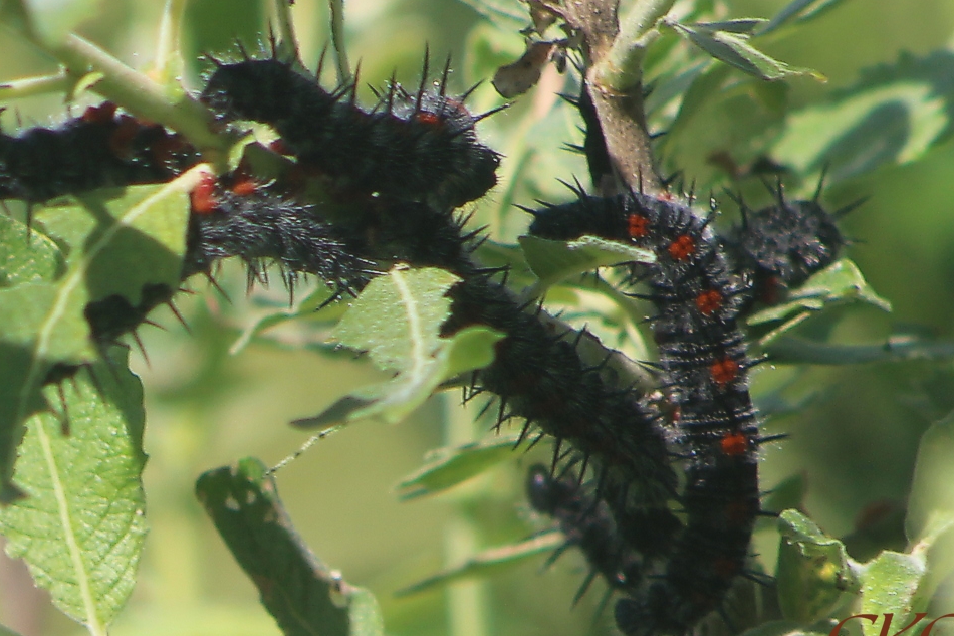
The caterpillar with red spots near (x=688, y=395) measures 9 mm across.
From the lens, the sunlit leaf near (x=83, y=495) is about 184 mm away.
